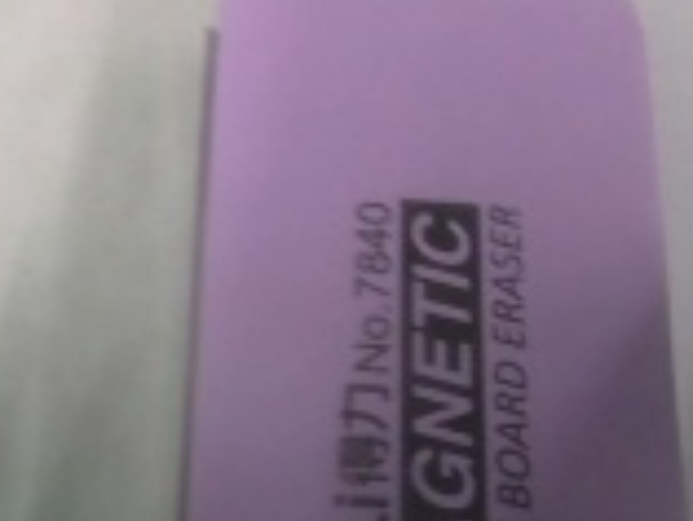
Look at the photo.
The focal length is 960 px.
<question>i need the depth for point (553, 258)
Measure in cm.</question>
<answer>10.6 centimeters.</answer>
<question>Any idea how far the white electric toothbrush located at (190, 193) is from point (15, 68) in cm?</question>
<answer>The camera can't see the white electric toothbrush from here.</answer>
<question>If I'm looking through this camera, how far away is the eraser located at (430, 346) in cm?</question>
<answer>10.1 centimeters.</answer>
<question>Which is the more faraway one, point (324, 479) or point (196, 121)?</question>
<answer>Point (196, 121).</answer>
